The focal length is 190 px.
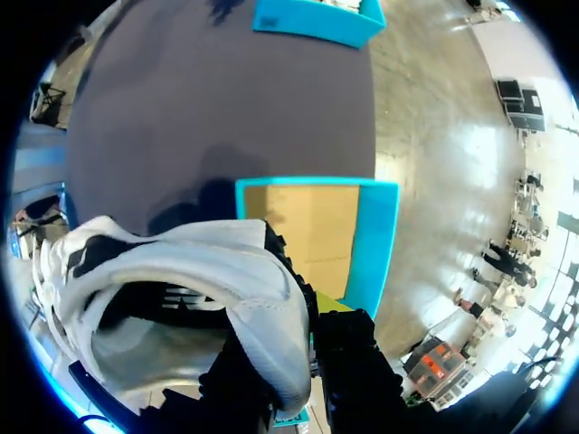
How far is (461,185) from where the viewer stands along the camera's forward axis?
177.5cm

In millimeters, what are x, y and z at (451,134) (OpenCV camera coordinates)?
(1735, -1024, 1522)

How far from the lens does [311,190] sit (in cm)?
43.3

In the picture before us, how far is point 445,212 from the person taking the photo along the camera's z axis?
176.6cm

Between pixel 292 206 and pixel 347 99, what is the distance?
30.8 cm

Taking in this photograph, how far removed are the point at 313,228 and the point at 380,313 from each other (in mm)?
1948

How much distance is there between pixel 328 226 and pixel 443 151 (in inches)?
77.45

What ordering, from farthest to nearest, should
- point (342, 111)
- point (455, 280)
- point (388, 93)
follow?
1. point (455, 280)
2. point (388, 93)
3. point (342, 111)

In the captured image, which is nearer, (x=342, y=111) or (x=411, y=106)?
(x=342, y=111)

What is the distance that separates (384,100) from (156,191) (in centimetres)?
161.6

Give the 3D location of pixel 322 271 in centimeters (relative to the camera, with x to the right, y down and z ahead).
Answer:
(5.5, 13.4, 50.3)

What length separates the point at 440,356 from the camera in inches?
82.58

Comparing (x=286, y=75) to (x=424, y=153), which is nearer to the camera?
(x=286, y=75)

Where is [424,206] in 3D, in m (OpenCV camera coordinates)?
(1.227, -0.159, 1.626)

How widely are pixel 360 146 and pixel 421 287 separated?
7.575 ft

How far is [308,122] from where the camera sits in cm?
39.3

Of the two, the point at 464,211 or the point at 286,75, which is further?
the point at 464,211

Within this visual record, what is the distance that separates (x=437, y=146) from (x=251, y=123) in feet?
6.45

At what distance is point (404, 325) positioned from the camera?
2189mm

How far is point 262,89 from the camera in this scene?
34.5cm

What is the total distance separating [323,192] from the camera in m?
0.44

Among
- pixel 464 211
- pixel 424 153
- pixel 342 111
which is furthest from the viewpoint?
pixel 464 211

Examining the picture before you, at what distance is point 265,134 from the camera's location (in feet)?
1.24
